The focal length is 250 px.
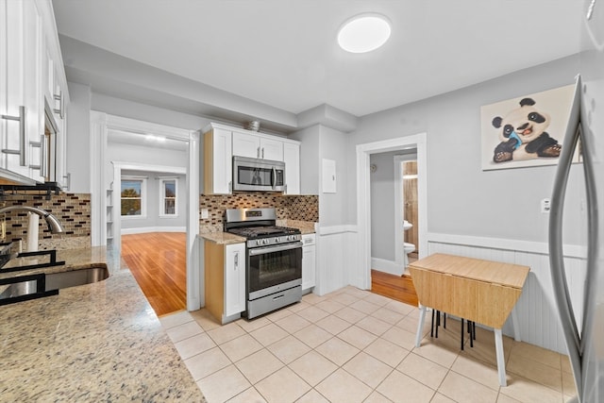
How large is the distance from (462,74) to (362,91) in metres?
0.96

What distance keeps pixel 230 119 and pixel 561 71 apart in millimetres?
3356

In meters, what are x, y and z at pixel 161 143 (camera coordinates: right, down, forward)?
(-3.63, -1.49, 6.44)

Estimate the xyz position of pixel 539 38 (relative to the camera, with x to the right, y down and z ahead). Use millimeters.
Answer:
(1815, -1249, 1900)

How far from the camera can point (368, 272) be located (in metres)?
3.66

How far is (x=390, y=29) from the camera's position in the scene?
5.90ft

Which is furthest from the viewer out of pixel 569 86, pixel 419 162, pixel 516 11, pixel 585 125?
pixel 419 162

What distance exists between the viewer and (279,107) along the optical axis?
329 cm

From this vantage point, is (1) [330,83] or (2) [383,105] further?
(2) [383,105]

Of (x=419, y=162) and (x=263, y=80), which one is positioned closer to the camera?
(x=263, y=80)

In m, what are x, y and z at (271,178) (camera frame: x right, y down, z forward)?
(-0.41, -0.30, 3.34)

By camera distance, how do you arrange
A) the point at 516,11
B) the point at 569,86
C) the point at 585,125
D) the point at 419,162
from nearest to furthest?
the point at 585,125
the point at 516,11
the point at 569,86
the point at 419,162

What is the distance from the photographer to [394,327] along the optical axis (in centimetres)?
260

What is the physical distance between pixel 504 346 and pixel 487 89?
2.49 meters

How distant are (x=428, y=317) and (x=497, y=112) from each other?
2265mm

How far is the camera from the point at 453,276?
2025 millimetres

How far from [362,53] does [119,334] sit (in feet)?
7.84

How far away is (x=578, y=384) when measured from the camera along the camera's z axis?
0.55 m

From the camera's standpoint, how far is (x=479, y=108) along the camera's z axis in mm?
2580

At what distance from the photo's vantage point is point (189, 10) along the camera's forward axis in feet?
5.37

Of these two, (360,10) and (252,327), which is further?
(252,327)

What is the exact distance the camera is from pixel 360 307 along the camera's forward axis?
306 cm

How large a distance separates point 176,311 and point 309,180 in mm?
2328
